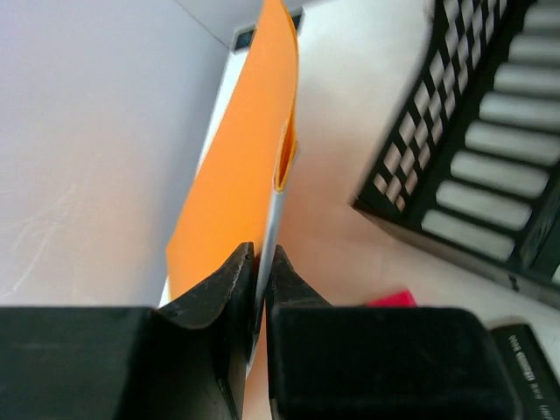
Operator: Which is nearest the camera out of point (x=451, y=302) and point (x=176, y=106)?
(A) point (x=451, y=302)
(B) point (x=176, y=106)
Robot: A
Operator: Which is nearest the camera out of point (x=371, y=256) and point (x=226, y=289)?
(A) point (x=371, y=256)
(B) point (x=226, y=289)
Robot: B
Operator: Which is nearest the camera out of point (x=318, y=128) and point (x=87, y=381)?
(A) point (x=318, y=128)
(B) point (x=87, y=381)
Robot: B
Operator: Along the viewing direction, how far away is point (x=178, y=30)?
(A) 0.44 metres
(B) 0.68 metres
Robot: A
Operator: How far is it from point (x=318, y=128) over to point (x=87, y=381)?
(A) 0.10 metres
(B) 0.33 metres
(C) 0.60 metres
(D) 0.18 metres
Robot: B
